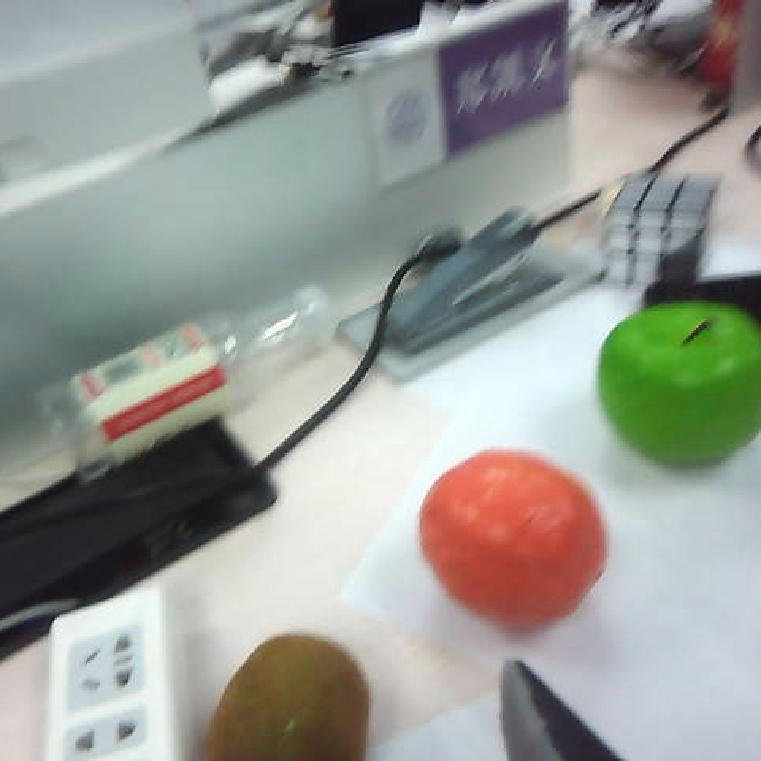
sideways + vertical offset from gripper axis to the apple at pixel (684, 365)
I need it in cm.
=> 18.8 centimeters to the right; 7.5 centimeters down
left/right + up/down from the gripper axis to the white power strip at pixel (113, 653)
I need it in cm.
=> 7.1 centimeters to the left; 18.0 centimeters down
